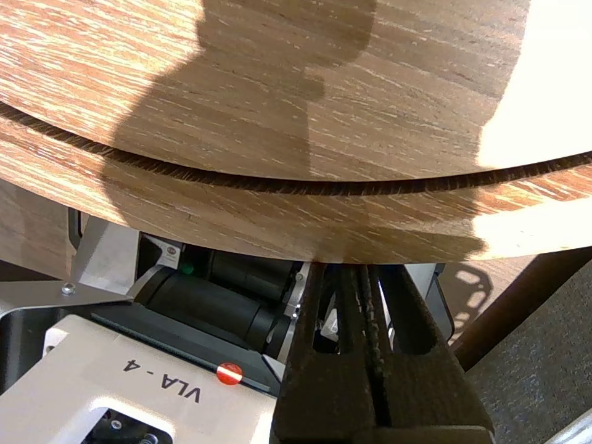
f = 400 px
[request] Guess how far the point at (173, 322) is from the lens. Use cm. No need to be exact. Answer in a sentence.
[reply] The distance from the camera to the point at (173, 322) is 38cm.
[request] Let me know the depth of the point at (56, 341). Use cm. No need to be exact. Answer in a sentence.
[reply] The photo places the point at (56, 341) at a depth of 33cm.
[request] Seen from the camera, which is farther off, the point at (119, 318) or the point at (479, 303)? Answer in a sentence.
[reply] Of the point at (119, 318) and the point at (479, 303), the more distant from the viewpoint is the point at (479, 303).
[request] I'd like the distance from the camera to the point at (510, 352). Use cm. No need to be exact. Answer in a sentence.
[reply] The scene depth at the point at (510, 352) is 69cm.
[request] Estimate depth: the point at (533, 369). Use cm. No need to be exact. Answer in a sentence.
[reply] The point at (533, 369) appears at a camera distance of 61cm.
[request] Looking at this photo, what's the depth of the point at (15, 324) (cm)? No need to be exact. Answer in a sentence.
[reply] Looking through the camera, the point at (15, 324) is about 33cm away.
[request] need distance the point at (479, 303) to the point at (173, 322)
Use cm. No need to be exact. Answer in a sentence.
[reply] In the real scene, the point at (479, 303) and the point at (173, 322) are separated by 66cm, point to point.
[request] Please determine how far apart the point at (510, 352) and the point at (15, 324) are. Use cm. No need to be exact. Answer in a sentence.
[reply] The direct distance between the point at (510, 352) and the point at (15, 324) works out to 73cm.
